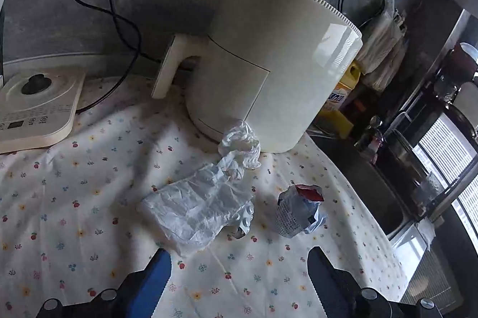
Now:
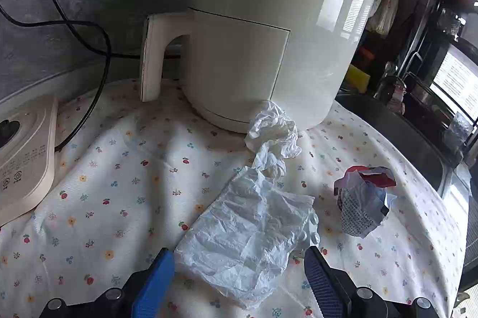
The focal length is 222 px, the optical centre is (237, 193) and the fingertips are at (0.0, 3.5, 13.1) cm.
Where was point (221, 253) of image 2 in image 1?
[174, 209]
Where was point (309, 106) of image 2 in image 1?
[280, 135]
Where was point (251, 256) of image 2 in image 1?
[194, 218]
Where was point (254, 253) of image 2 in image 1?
[197, 217]
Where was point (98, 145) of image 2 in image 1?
[109, 118]
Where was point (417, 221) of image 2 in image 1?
[351, 246]
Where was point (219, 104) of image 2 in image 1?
[206, 114]
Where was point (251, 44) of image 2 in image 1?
[239, 76]
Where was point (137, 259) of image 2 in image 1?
[115, 200]
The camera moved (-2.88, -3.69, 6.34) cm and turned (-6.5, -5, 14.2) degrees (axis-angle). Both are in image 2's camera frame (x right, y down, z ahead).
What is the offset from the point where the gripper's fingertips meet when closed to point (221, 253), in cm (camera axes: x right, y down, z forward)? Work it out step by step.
In image 1: (174, 209)
Lens distortion: small
With the camera's turn undone = (174, 209) rotated by (6.5, 5, -14.2) degrees = (197, 196)
Parallax in y = 196 - 253 = -57 px
Pixels from centre = 196 - 193 = 3 px
Depth = (focal length * move down - pixels from centre * move ahead) / parallax = (222 * (-3.69) - 3 * 6.34) / (-57) = (-819.18 - 19.02) / (-57) = -838.2 / (-57) = 14.7 cm
Right of the camera = (x - centre x) * depth / focal length = (221 - 237) * 14.7 / 222 = -1.1 cm
Down from the camera = (y - centre y) * depth / focal length = (253 - 193) * 14.7 / 222 = 4.0 cm
Offset = (right, down, depth) - fingertips = (-1.1, 4.0, 14.7) - (0.0, 3.5, 13.1) = (-1.1, 0.5, 1.6) cm
Between the fingers? maybe
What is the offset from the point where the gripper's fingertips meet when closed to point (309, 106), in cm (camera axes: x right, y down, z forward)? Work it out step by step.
In image 1: (280, 135)
Lens distortion: too large to triangulate
Estimated depth ≈ 24.9 cm
Right of the camera ≈ 8.9 cm
Down from the camera ≈ -10.7 cm
Offset = (right, down, depth) - fingertips = (8.9, -10.7, 24.9) - (0.0, 3.5, 13.1) = (8.9, -14.2, 11.8) cm
Between the fingers? no
